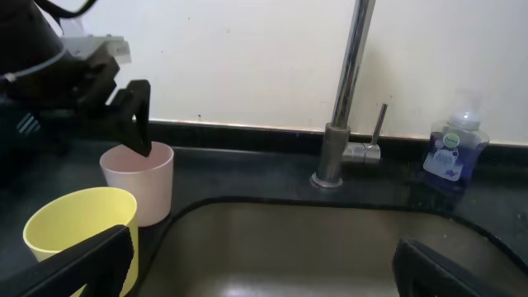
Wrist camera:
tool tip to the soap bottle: 18 in
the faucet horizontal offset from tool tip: 4 in right
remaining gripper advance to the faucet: 11 in
